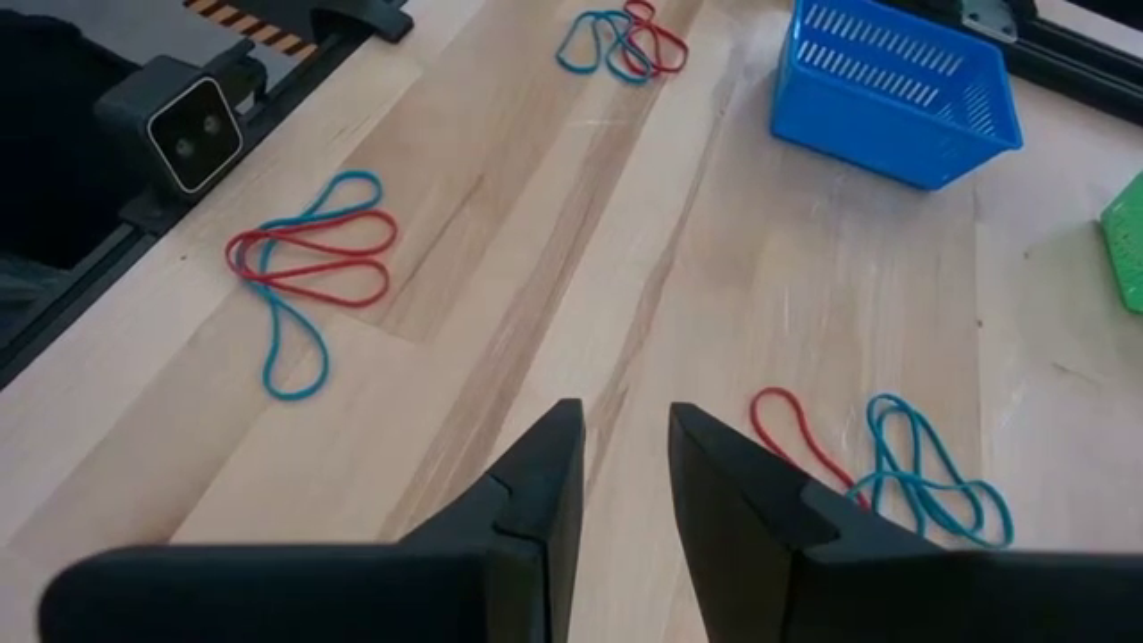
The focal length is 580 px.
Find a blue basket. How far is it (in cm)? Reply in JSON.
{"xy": [926, 81], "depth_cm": 42.8}
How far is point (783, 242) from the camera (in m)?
0.349
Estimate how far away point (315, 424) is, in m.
0.242
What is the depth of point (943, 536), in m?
0.273
